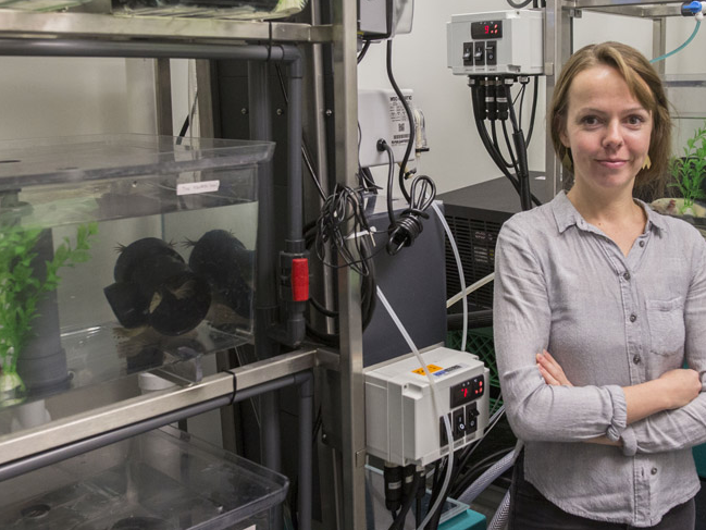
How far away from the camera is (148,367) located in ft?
4.71

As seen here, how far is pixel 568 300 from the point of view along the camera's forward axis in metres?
1.42

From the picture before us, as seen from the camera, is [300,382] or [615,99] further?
[300,382]

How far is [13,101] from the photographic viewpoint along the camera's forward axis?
5.91ft

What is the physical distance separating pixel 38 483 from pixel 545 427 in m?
0.96

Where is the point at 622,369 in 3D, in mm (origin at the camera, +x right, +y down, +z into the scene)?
(444, 172, 1407)

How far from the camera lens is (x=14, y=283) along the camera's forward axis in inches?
49.0

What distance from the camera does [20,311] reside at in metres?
1.26

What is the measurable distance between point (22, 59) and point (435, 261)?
0.90 m

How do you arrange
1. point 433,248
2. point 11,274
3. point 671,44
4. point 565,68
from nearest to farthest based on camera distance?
point 11,274 < point 565,68 < point 433,248 < point 671,44

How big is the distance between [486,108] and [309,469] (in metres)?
0.99

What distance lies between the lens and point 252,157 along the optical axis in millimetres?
1455

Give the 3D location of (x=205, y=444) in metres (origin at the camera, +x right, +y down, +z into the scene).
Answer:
(-0.28, 0.35, 1.75)

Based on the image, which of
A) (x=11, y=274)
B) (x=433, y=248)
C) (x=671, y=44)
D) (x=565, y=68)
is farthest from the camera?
(x=671, y=44)

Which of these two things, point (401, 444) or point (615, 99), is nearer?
point (615, 99)

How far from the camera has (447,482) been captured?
1772 mm

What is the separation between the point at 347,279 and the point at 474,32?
797mm

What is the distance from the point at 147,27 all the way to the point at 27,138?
61 centimetres

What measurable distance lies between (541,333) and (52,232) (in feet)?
2.45

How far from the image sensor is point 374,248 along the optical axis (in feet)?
5.45

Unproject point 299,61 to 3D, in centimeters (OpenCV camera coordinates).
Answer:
(-9, -34, 151)

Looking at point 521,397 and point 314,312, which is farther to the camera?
point 314,312

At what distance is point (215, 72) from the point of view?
5.99 ft
